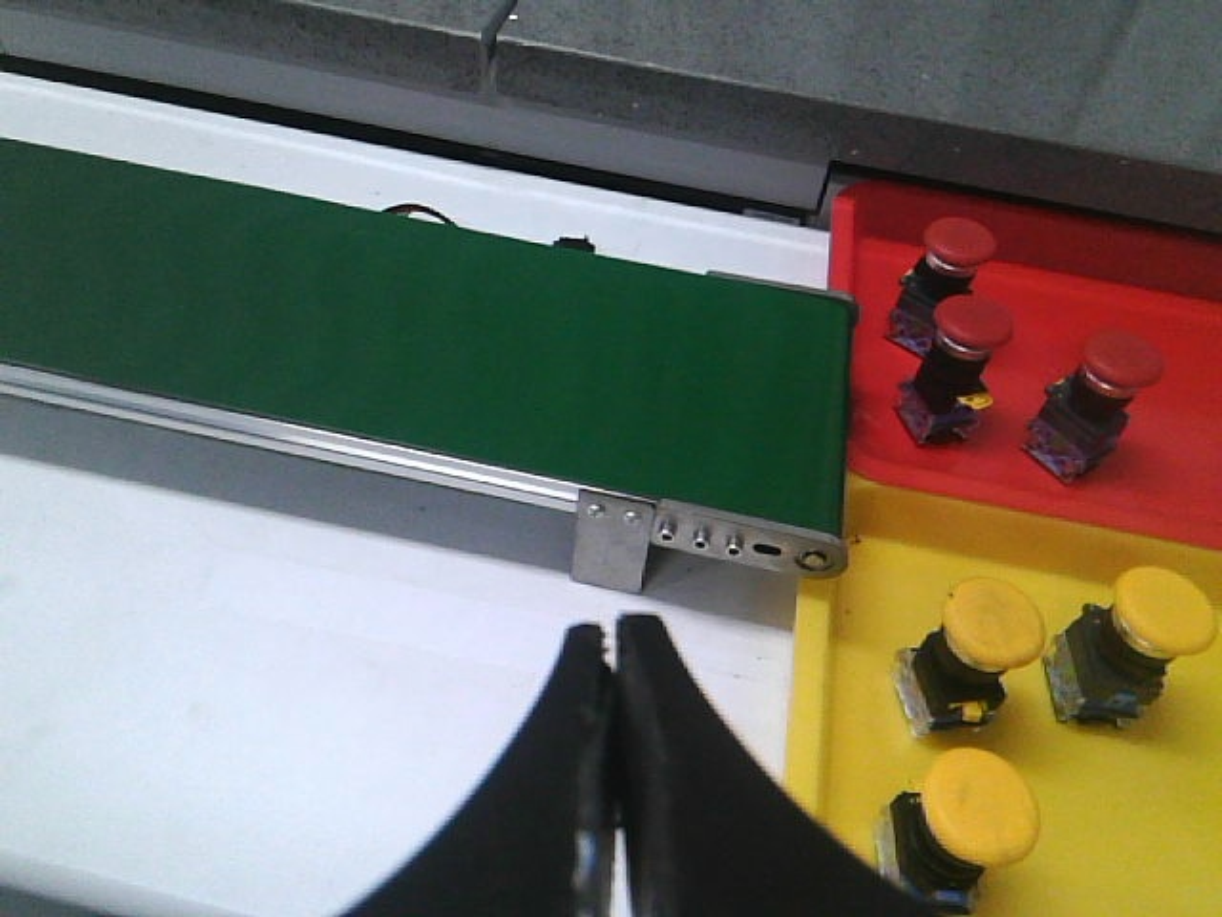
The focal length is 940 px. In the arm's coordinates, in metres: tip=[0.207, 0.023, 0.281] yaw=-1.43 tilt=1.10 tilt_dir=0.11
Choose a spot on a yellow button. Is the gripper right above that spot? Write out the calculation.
Yellow button: pixel (982, 812)
Where the gripper would land: below the image
Error right in the image ≈ 0.128 m
Error up in the image ≈ 0.063 m
Image right, in the arm's axes = (cos(yaw), sin(yaw)) = (cos(-1.43), sin(-1.43)) = (0.140, -0.990)
Image up, in the arm's axes = (-sin(yaw), cos(yaw)) = (0.990, 0.140)
Move = error right * image right + error up * image up = 0.128 * (0.140, -0.990) + 0.063 * (0.990, 0.140) = (0.080, -0.118) m
New position = tip + move = (0.207, 0.023) + (0.080, -0.118) = (0.287, -0.095) m
Length of the move = sqrt(0.080^2 + (-0.118)^2) = 0.143 m
Lined up (within 0.02 m)? 0.143 >= 0.02, so no
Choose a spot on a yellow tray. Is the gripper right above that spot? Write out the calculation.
Yellow tray: pixel (1131, 797)
Where the gripper would land: below the image
Error right in the image ≈ 0.226 m
Error up in the image ≈ 0.099 m
Image right, in the arm's axes = (cos(yaw), sin(yaw)) = (cos(-1.43), sin(-1.43)) = (0.140, -0.990)
Image up, in the arm's axes = (-sin(yaw), cos(yaw)) = (0.990, 0.140)
Move = error right * image right + error up * image up = 0.226 * (0.140, -0.990) + 0.099 * (0.990, 0.140) = (0.130, -0.210) m
New position = tip + move = (0.207, 0.023) + (0.130, -0.210) = (0.337, -0.187) m
Length of the move = sqrt(0.130^2 + (-0.210)^2) = 0.247 m
Lined up (within 0.02 m)? 0.247 >= 0.02, so no
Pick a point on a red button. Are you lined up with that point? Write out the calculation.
Red button: pixel (978, 323)
Where the gripper would land: below the image
Error right in the image ≈ 0.187 m
Error up in the image ≈ 0.297 m
Image right, in the arm's axes = (cos(yaw), sin(yaw)) = (cos(-1.43), sin(-1.43)) = (0.140, -0.990)
Image up, in the arm's axes = (-sin(yaw), cos(yaw)) = (0.990, 0.140)
Move = error right * image right + error up * image up = 0.187 * (0.140, -0.990) + 0.297 * (0.990, 0.140) = (0.320, -0.144) m
New position = tip + move = (0.207, 0.023) + (0.320, -0.144) = (0.527, -0.121) m
Length of the move = sqrt(0.320^2 + (-0.144)^2) = 0.351 m
Lined up (within 0.02 m)? 0.351 >= 0.02, so no
